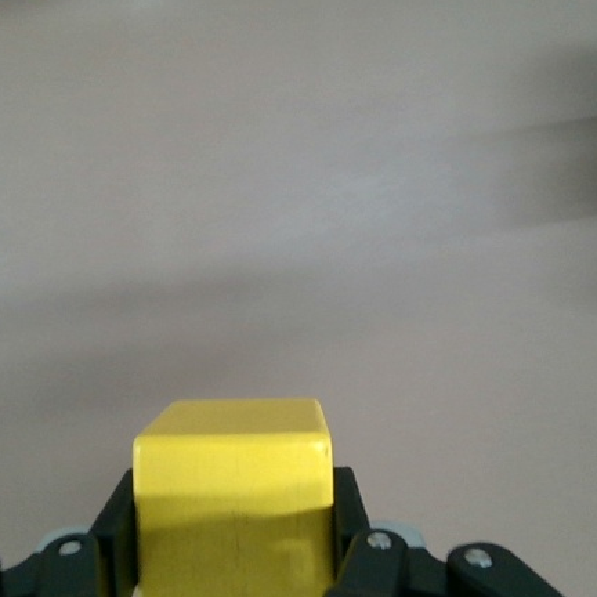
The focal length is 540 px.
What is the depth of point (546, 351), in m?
0.574
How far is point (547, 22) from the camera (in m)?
0.538
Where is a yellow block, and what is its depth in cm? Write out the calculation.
Position in the image: (232, 474)
Endpoints: (137, 513), (330, 513)
Size in pixels = 330 - 137 = 193 px
Physical size ~ 5.0 cm
Distance from the camera = focal length * physical size / size in pixels = 540 * 5.0 / 193 = 14.0 cm
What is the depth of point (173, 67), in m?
0.549
